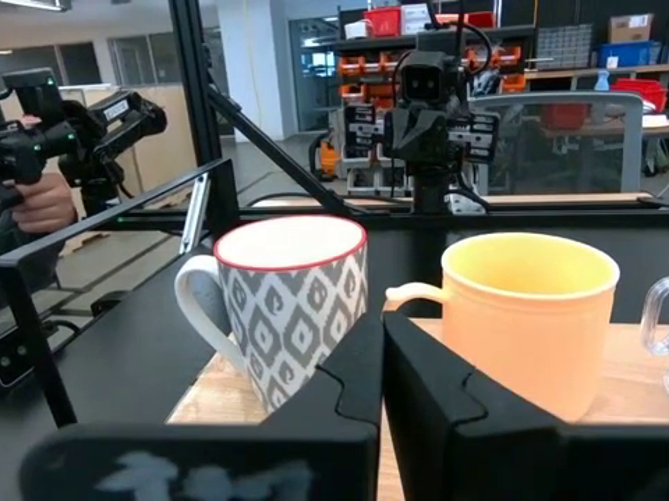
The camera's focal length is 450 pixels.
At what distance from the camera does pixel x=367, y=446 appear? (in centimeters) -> 3.5 centimetres
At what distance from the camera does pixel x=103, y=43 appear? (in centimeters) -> 387.2 centimetres
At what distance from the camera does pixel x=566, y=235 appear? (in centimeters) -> 61.2 centimetres
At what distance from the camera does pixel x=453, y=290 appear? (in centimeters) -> 22.6 centimetres
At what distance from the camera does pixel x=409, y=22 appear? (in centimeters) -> 205.6 centimetres
